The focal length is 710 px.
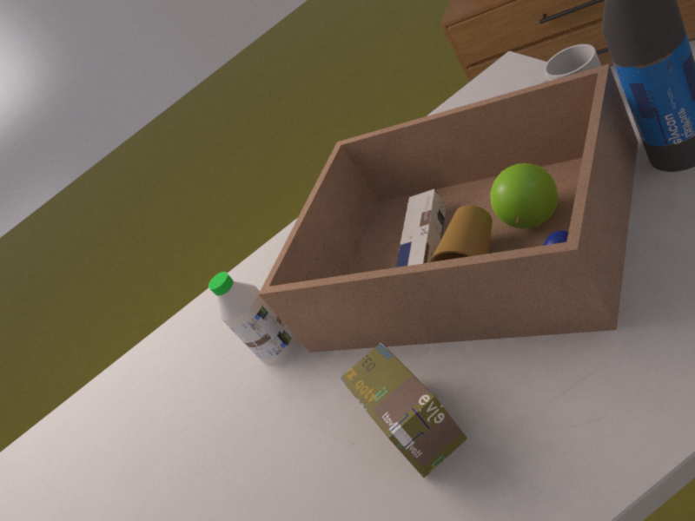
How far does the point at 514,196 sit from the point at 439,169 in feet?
0.678

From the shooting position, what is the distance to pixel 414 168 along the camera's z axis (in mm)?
1040

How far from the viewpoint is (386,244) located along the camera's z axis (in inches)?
40.42

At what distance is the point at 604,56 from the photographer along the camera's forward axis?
1875mm

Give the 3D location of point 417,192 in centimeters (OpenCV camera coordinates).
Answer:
(10.5, -10.3, 107.5)

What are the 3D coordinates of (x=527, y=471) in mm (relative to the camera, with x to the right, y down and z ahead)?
(167, 195, 661)

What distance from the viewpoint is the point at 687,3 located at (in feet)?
5.639

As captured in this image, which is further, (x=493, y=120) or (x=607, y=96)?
(x=493, y=120)

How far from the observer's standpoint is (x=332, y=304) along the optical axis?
0.849m

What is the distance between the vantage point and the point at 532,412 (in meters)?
0.704

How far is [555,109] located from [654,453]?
1.479ft

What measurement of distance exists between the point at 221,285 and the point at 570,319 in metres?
0.425

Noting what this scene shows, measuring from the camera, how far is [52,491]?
104.0 cm

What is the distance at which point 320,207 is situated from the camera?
993mm

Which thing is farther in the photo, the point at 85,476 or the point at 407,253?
the point at 85,476

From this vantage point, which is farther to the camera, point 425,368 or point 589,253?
point 425,368

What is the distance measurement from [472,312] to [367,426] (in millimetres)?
175
